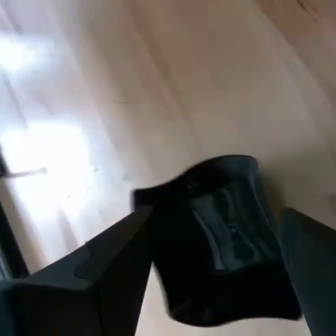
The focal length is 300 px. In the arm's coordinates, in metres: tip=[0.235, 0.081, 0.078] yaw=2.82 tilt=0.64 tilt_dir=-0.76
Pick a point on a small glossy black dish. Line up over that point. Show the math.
Small glossy black dish: pixel (221, 234)
Spot straight below the gripper: (288, 193)
Gap right in the image ≈ -0.036 m
Gap up in the image ≈ -0.027 m
Image right, in the arm's axes = (cos(yaw), sin(yaw)) = (cos(2.82), sin(2.82)) = (-0.949, 0.316)
Image up, in the arm's axes = (-sin(yaw), cos(yaw)) = (-0.316, -0.949)
Move = gap right * image right + gap up * image up = -0.036 * (-0.949, 0.316) + (-0.027) * (-0.316, -0.949) = (0.043, 0.014) m
New position = tip + move = (0.235, 0.081) + (0.043, 0.014) = (0.278, 0.095) m
Length of the move = sqrt(0.043^2 + 0.014^2) = 0.045 m
Lined up before moving (within 0.02 m)? 0.045 >= 0.02, so no
